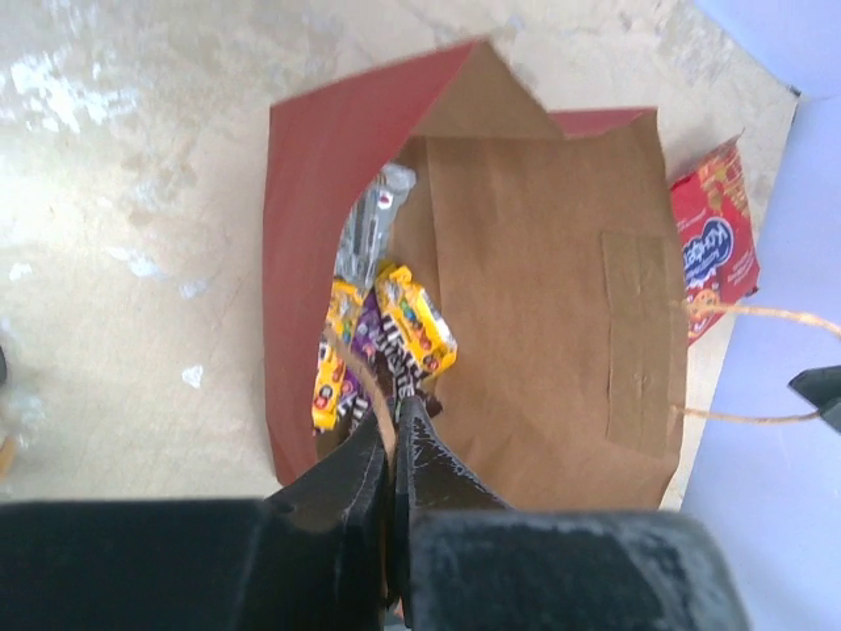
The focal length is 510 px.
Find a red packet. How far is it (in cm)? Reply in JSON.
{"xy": [707, 197], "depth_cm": 62.8}
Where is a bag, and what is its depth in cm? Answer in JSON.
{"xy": [535, 230], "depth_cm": 35.6}
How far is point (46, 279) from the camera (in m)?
0.343
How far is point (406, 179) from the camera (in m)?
0.445
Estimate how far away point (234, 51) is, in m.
0.375
